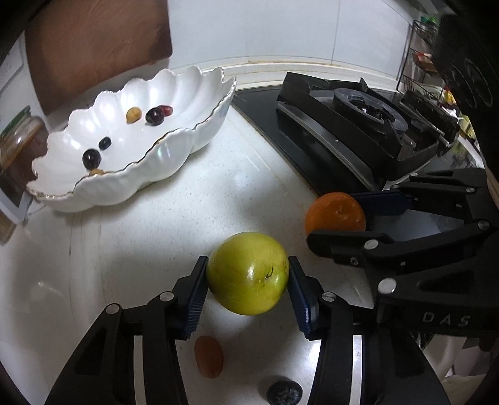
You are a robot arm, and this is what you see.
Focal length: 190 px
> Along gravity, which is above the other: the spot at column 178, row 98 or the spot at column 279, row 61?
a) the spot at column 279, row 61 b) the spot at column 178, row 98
a)
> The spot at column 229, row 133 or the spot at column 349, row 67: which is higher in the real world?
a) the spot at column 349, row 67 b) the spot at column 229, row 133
a)
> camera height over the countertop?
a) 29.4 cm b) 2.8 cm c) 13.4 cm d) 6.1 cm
c)
